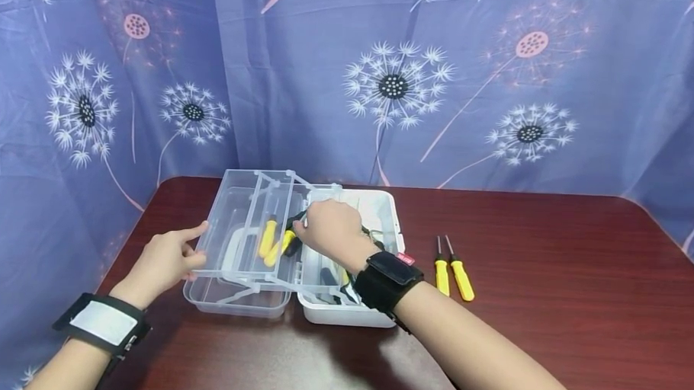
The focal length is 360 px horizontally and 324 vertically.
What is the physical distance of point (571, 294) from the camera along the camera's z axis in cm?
62.3

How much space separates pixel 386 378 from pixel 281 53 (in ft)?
1.783

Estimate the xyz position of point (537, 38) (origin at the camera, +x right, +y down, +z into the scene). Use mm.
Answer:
(278, -257, 584)

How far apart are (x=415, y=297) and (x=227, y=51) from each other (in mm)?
475

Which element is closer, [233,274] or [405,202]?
[233,274]

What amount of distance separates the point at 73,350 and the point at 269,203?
35.2 cm

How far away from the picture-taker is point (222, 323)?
533 mm

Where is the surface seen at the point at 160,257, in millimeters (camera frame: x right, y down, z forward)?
(-225, 84, 414)

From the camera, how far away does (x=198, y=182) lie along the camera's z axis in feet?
2.551

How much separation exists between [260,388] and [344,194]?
1.212 feet

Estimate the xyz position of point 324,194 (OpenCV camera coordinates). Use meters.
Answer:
(-0.040, -0.002, 0.661)

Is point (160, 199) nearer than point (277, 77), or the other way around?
point (277, 77)

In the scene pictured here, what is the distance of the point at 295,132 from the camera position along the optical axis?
2.257 ft

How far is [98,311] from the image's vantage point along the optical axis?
352 mm

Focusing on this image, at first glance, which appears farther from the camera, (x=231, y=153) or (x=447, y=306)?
(x=231, y=153)

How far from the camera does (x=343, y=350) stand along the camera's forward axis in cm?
52.2

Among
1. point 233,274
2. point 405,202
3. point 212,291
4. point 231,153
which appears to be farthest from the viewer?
point 405,202

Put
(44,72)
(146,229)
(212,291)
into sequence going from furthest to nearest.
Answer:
(146,229) > (212,291) > (44,72)

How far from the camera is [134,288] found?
383mm

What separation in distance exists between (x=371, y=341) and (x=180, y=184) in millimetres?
521

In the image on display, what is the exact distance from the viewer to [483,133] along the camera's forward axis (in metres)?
0.706

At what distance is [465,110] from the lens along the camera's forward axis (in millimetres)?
669

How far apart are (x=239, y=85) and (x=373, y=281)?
422mm
